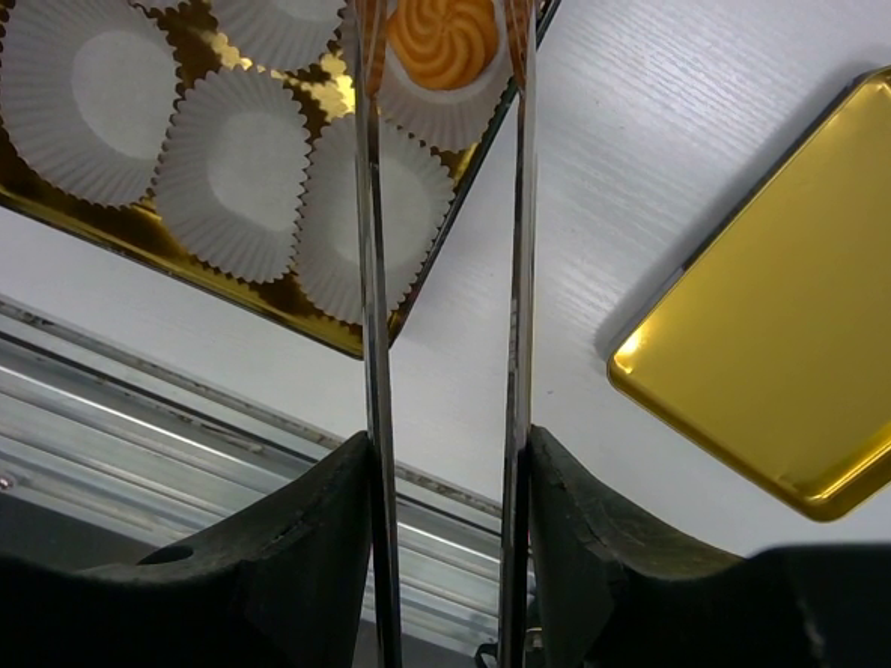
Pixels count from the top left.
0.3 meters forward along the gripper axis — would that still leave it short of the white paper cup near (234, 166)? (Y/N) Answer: N
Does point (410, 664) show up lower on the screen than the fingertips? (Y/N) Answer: Y.
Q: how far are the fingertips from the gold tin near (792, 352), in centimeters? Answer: Roughly 22.2 centimeters.
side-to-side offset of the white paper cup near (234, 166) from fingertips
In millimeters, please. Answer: Best guess: 88 millimeters to the left.
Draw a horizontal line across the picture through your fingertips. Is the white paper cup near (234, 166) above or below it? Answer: In the picture, the white paper cup near (234, 166) is above the fingertips.
